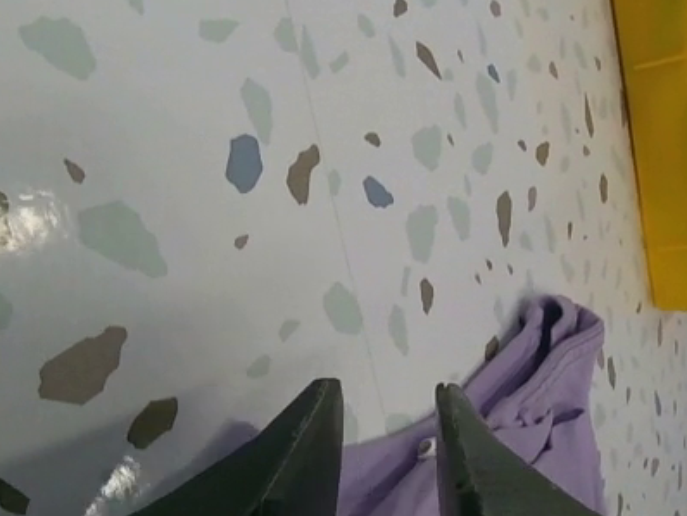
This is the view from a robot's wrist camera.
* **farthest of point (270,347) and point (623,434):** point (623,434)
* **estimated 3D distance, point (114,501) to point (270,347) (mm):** 54
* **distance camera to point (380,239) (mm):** 222
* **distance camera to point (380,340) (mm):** 217
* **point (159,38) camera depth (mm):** 164
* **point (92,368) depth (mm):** 144
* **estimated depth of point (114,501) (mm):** 144
